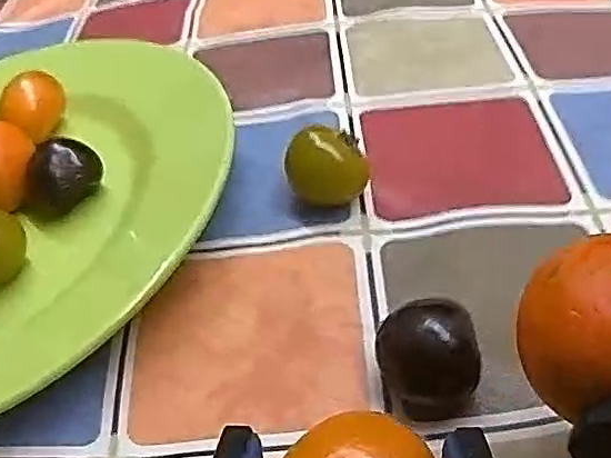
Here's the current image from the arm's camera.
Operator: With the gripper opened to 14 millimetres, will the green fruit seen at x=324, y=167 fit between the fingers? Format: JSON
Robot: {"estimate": false}
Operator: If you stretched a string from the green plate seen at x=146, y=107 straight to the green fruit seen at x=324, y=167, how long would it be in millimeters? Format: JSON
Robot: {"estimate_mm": 96}
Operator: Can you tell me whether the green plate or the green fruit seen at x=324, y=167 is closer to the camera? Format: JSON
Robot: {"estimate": "green fruit"}
